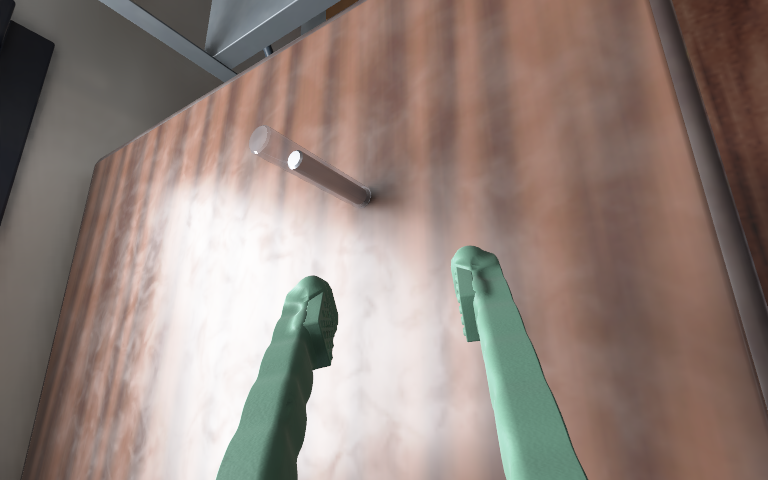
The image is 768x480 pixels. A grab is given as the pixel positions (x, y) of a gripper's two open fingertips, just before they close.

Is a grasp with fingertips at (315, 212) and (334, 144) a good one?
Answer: Yes

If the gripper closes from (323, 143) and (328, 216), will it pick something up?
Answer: Yes

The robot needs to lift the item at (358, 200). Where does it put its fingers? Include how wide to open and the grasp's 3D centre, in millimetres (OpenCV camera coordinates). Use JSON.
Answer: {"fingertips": [[315, 200], [340, 155]], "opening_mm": 35, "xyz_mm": [-38, -42, 276]}

